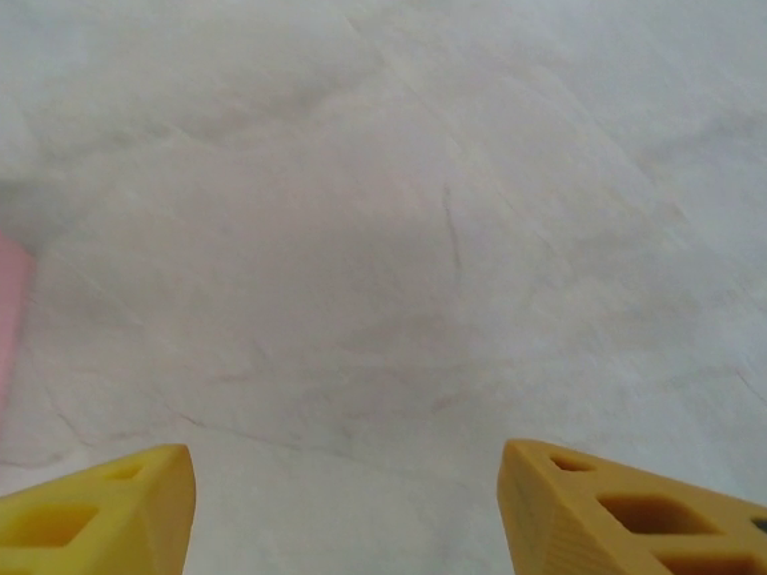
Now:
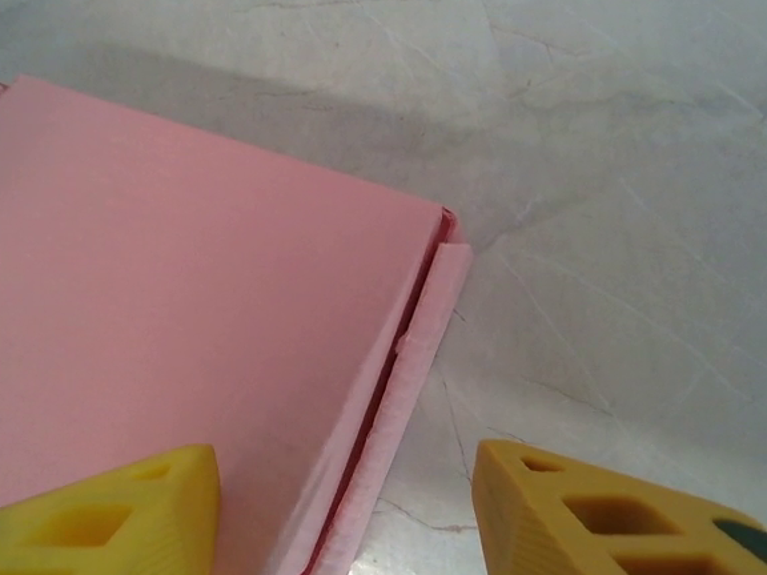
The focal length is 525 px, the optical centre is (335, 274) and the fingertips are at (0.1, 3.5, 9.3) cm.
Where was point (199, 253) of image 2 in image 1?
out of view
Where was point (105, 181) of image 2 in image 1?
out of view
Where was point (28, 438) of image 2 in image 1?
out of view
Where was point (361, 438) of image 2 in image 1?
out of view
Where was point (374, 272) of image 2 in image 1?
out of view
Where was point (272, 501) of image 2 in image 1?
out of view
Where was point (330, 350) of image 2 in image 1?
out of view
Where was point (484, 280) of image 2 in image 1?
[46, 271]
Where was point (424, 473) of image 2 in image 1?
[25, 425]
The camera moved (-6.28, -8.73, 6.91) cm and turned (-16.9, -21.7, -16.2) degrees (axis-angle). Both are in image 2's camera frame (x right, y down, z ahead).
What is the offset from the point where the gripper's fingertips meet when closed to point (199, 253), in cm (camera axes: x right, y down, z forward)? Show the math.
Match in image 1: out of view, so can't triangulate
Depth ≈ 12.5 cm
Right of the camera = (x - centre x) · depth / focal length = (199 - 335) · 12.5 / 525 = -3.2 cm
Down from the camera = (y - centre y) · depth / focal length = (253 - 274) · 12.5 / 525 = -0.5 cm
From the fingertips = (right, down, depth) - fingertips = (-3.2, -0.5, 12.5) - (0.1, 3.5, 9.3) = (-3.3, -4.0, 3.2) cm
If I closed now, would that point be between the fingertips? no
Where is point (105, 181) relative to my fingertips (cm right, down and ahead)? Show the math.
Match in image 1: out of view, so can't triangulate
Depth ≈ 13.9 cm
Right of the camera = (x - centre x) · depth / focal length = (105 - 335) · 13.9 / 525 = -6.1 cm
Down from the camera = (y - centre y) · depth / focal length = (181 - 274) · 13.9 / 525 = -2.5 cm
From the fingertips = (right, down, depth) - fingertips = (-6.1, -2.5, 13.9) - (0.1, 3.5, 9.3) = (-6.2, -6.0, 4.6) cm
If I closed now, would that point be between the fingertips? no
